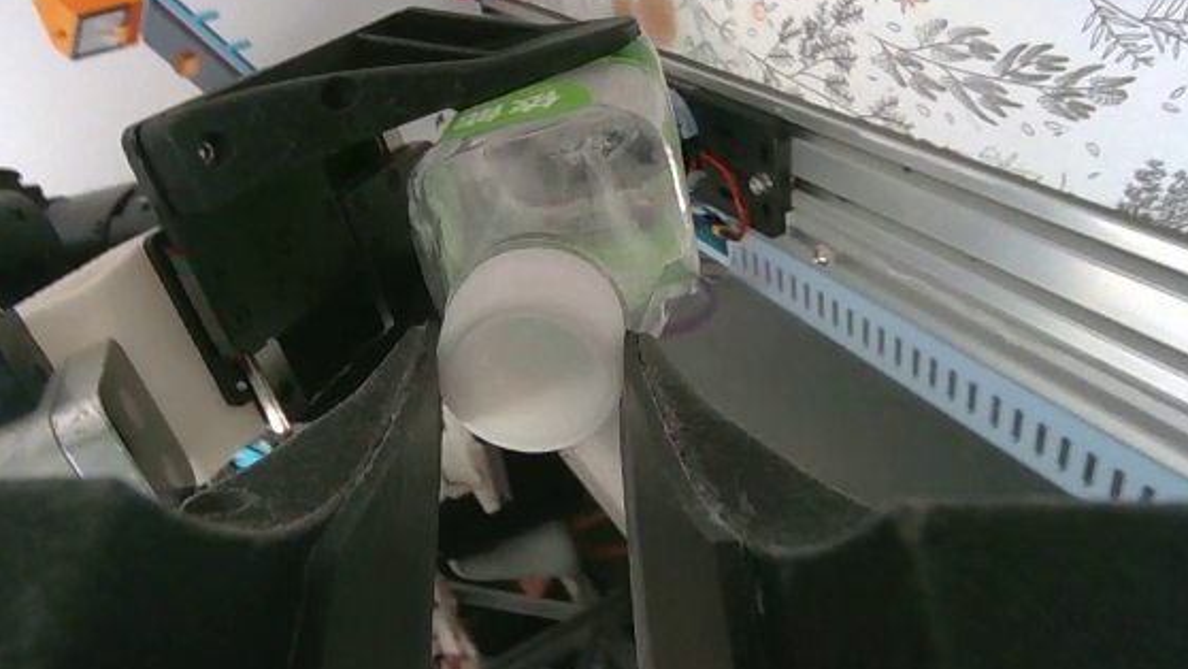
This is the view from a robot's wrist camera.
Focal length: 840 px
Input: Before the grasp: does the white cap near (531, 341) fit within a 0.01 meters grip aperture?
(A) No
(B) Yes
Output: A
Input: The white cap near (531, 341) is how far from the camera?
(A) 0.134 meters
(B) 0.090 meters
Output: A
